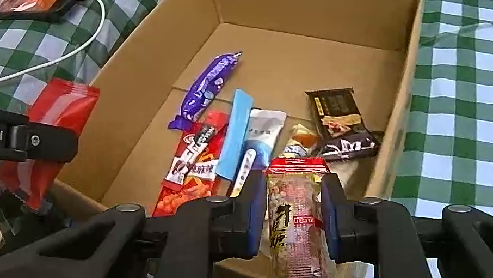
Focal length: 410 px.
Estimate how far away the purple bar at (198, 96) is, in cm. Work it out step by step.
Actual span ≈ 11.0 cm
Endpoints: (174, 129), (232, 53)
Span in pixels = √((232 − 174)² + (129 − 53)²) = 96 px
Depth = focal length × actual span ÷ span in pixels = 410 × 11.0 ÷ 96 = 47.0 cm
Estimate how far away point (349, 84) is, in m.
0.463
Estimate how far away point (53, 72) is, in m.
0.392
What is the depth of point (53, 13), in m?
0.403
